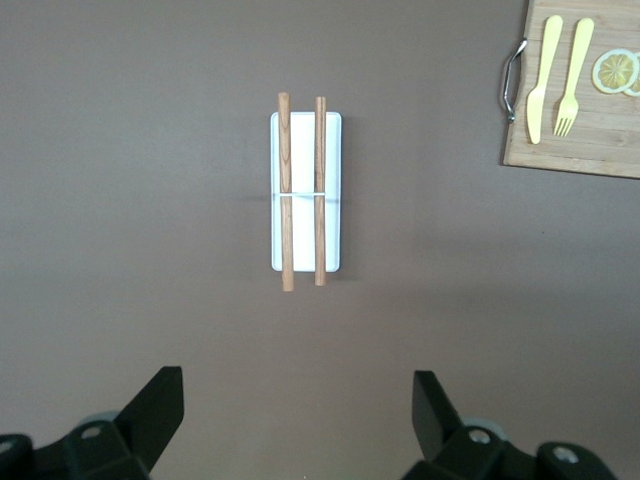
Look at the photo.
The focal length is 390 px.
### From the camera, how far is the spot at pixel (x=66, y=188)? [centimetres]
61.6

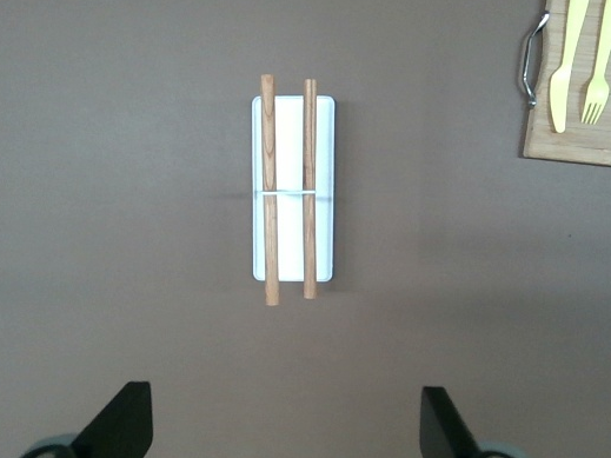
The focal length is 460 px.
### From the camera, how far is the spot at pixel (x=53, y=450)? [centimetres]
11.2

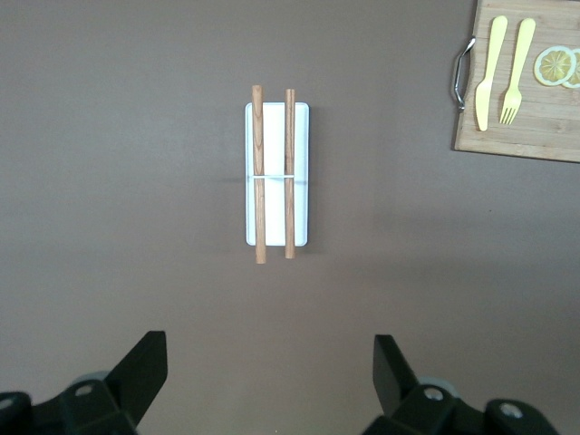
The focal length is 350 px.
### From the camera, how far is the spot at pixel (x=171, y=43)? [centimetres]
57.9

